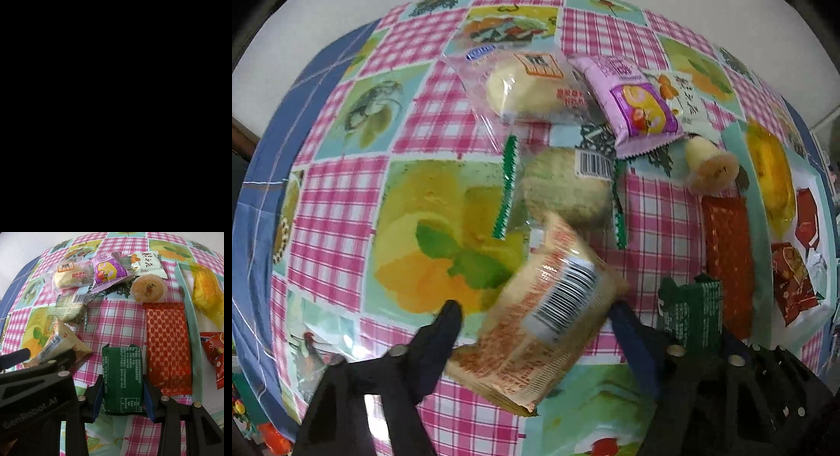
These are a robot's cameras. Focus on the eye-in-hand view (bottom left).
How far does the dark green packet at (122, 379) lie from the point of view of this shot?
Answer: 103 millimeters.
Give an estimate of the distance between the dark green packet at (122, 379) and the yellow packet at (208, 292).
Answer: 154 millimeters.
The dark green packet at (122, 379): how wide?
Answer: 38 millimeters.
